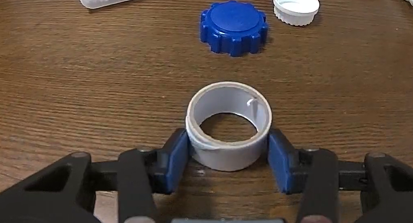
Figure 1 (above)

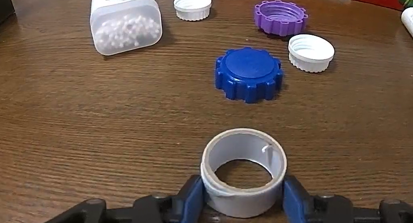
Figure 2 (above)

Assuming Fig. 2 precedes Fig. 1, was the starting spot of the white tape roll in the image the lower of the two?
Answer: Yes.
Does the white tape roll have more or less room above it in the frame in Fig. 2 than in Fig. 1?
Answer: More.
